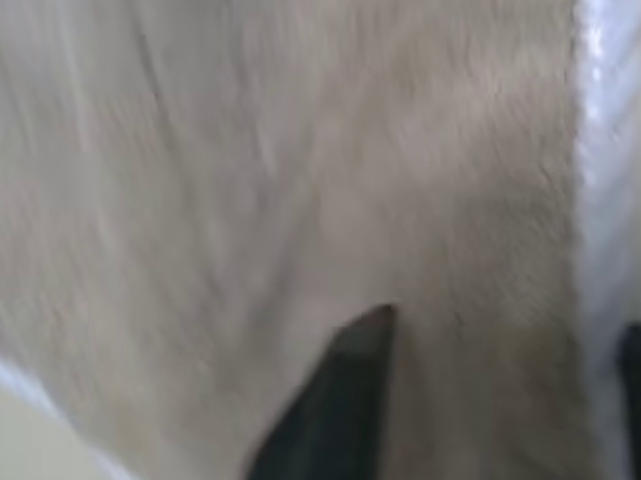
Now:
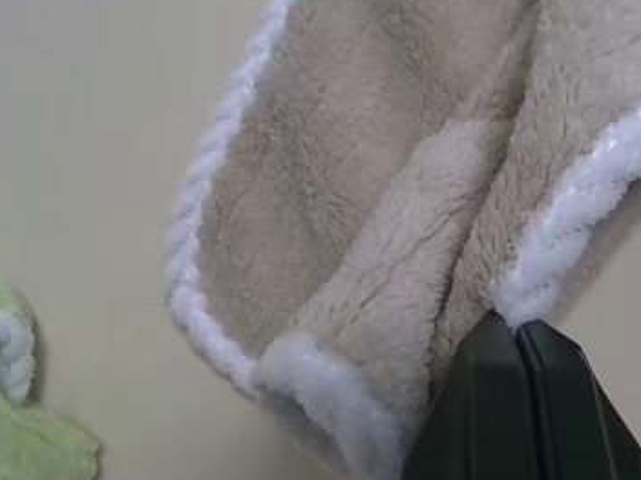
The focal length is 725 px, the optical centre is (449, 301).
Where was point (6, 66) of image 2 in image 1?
out of view
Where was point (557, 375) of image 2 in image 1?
on the gripper
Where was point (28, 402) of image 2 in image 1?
out of view
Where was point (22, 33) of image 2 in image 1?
out of view
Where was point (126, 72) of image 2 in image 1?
out of view
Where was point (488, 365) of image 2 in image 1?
on the gripper
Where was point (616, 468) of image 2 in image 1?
on the gripper
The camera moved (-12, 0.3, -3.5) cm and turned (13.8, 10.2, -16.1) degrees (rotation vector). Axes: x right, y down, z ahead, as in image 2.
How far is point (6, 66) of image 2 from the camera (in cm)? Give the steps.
Same point in image 1: out of view, so can't triangulate
Depth by eye: about 20.5 cm
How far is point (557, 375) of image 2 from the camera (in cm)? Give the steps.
Same point in image 1: it moves with the camera, so can't triangulate
Depth by eye: about 10.3 cm
